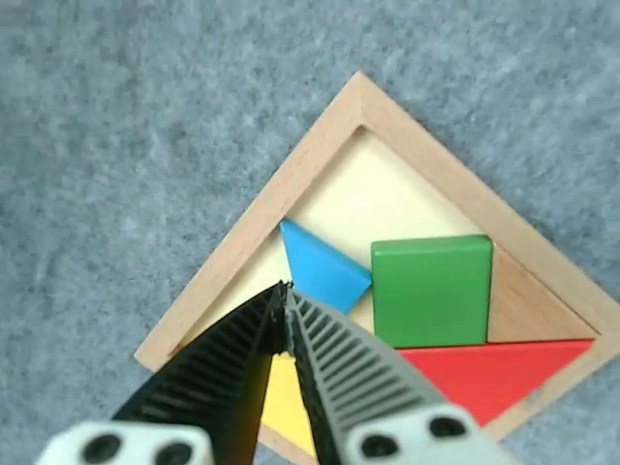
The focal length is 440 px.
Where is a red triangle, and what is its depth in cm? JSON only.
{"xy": [494, 372], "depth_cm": 14.5}
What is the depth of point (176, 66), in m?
0.13
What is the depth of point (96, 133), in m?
0.14
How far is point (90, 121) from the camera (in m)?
0.13
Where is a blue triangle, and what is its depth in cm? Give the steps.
Location: (325, 272)
Edges: (284, 248), (359, 297)
Size in the image = √((359 - 284)² + (297 - 248)²) = 90 px
Physical size ≈ 2.8 cm
Distance = focal length · physical size / size in the image = 440 · 2.8 / 90 = 13.7 cm
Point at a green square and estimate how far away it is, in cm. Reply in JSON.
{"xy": [431, 292], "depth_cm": 13.7}
